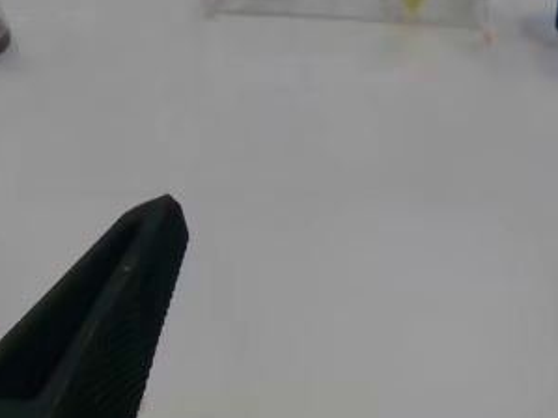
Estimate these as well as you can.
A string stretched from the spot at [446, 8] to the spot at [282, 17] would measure 14 cm.
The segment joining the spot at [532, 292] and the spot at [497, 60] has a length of 25 cm.
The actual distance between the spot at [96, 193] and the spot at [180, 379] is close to 14 cm.
